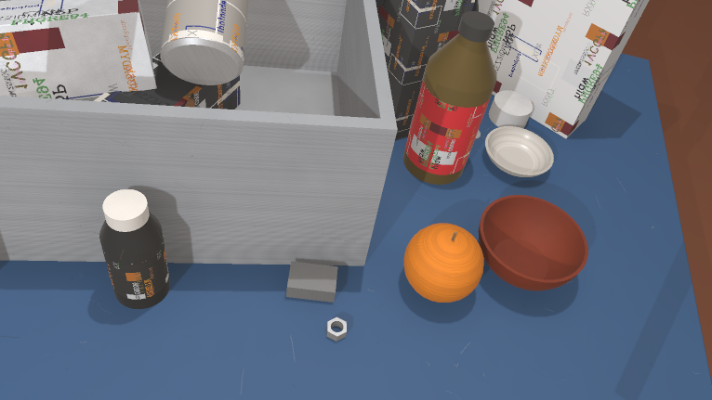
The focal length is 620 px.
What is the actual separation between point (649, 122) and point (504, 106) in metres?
0.211

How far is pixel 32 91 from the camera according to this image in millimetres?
567

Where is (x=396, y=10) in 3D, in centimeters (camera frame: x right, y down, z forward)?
(4.0, -18.5, 60.7)

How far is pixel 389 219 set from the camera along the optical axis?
0.621 meters

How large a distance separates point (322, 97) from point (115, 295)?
1.075 ft

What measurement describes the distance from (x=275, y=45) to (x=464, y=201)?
0.288 metres

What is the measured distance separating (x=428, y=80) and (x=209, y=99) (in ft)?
0.727

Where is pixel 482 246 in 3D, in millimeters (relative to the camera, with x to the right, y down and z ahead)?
(116, 42, 564)

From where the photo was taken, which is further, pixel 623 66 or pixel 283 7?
pixel 623 66

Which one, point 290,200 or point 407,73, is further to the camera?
point 407,73

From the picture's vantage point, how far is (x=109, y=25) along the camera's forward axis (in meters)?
0.554

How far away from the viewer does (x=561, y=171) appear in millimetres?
704

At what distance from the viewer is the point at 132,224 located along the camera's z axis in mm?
452

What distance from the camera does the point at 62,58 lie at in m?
0.558

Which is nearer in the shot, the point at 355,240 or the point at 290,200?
the point at 290,200

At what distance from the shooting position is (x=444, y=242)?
20.67 inches

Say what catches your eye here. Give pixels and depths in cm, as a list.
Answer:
- cap (510, 109): 72.9 cm
- bowl (532, 242): 61.8 cm
- block (311, 281): 54.1 cm
- box (64, 45): 55.3 cm

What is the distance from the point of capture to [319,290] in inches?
21.09
